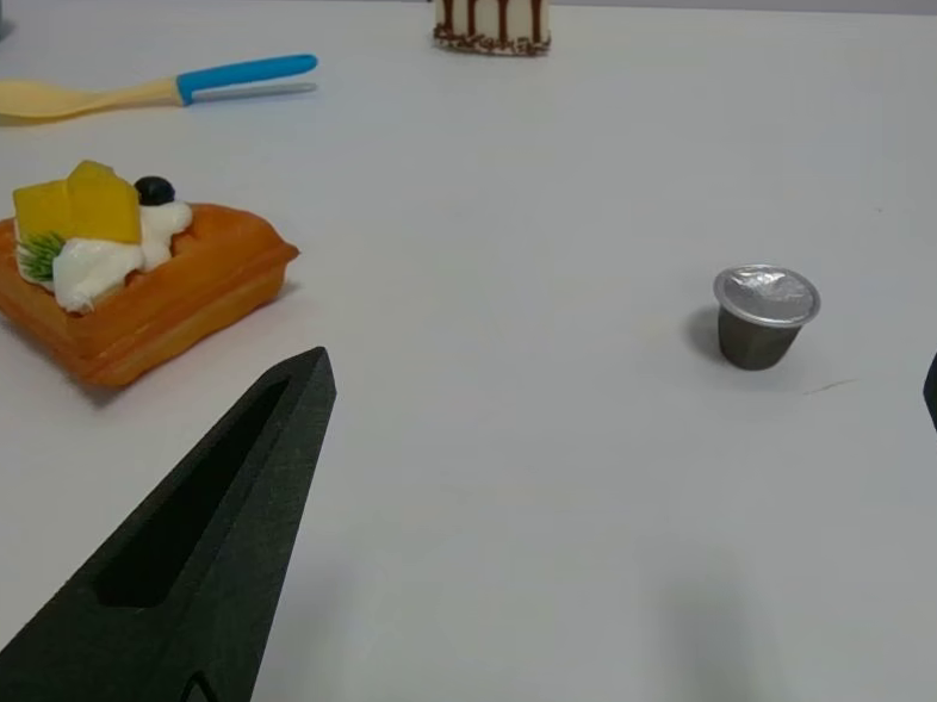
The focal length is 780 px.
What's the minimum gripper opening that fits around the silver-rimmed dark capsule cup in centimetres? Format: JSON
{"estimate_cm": 3}
